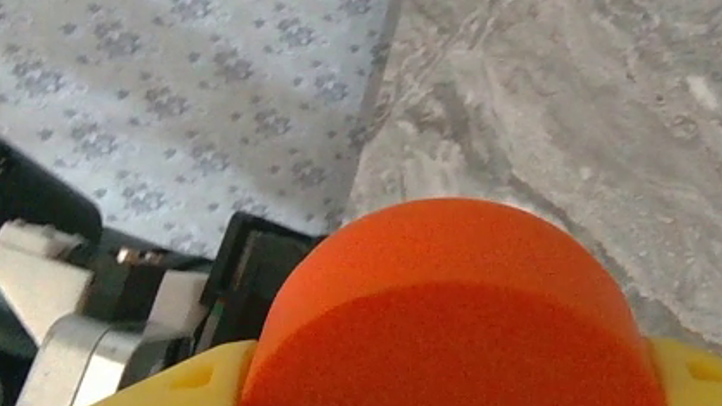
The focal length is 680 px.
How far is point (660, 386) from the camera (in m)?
0.084
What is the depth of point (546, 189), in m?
0.561
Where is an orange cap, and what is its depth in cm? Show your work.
Location: (453, 389)
Endpoints: (249, 372), (652, 372)
Size in pixels = 652 - 249 = 403 px
Real size ≈ 4.6 cm
Depth = focal length × real size / size in pixels = 680 × 4.6 / 403 = 7.8 cm
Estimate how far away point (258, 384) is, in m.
0.076
